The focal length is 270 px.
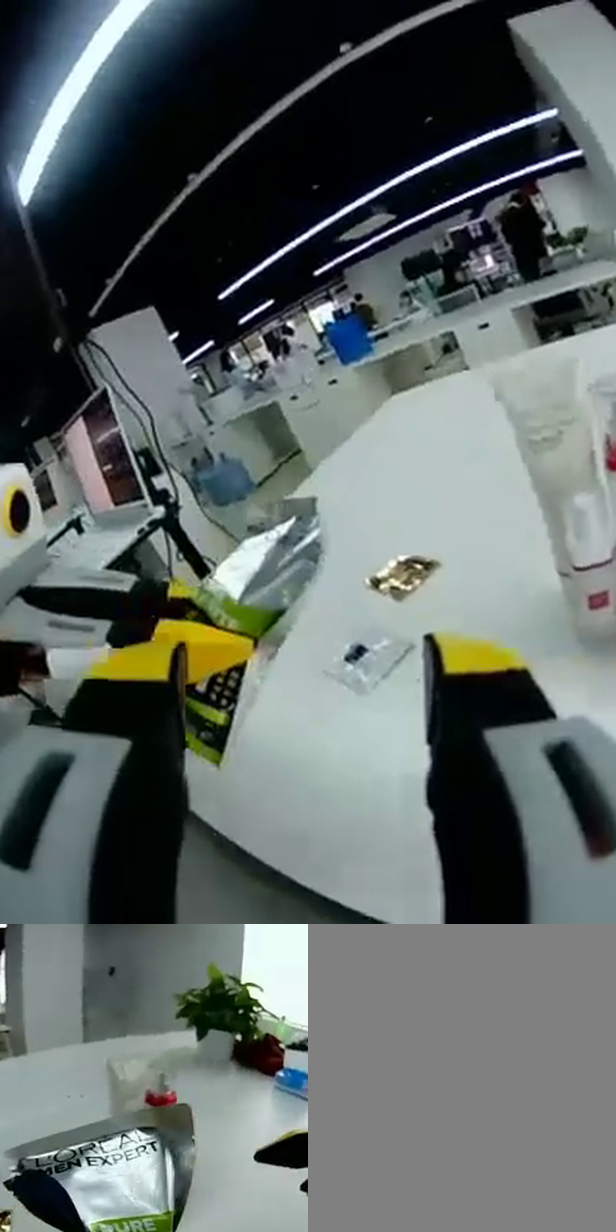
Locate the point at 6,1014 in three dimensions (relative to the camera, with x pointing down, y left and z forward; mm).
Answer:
(-790, 1614, 2678)

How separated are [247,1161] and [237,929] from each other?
2.425 m

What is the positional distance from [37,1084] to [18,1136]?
0.288 m

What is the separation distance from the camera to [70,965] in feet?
8.766

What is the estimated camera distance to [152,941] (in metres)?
2.766

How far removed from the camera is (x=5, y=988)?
2.588 meters

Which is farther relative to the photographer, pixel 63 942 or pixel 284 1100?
pixel 63 942

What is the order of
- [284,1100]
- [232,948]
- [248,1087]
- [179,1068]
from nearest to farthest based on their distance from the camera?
[284,1100], [248,1087], [179,1068], [232,948]

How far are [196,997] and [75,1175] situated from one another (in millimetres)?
1025

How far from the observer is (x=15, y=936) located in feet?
7.390

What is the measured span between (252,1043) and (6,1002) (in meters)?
2.661

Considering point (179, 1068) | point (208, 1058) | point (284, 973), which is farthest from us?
point (284, 973)

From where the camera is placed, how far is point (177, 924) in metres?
2.529

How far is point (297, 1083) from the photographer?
760 millimetres

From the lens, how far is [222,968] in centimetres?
237.4

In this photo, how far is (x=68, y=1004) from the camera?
2.831m

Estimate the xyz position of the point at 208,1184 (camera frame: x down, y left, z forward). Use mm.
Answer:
(153, -82, 370)

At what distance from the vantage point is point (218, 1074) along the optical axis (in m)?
0.903

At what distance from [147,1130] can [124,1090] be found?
0.147 meters

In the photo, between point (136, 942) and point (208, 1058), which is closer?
point (208, 1058)

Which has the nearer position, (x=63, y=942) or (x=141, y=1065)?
(x=141, y=1065)

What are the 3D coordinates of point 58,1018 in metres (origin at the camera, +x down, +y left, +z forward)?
(-0.684, 1.025, 2.791)

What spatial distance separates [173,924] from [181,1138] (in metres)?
2.953
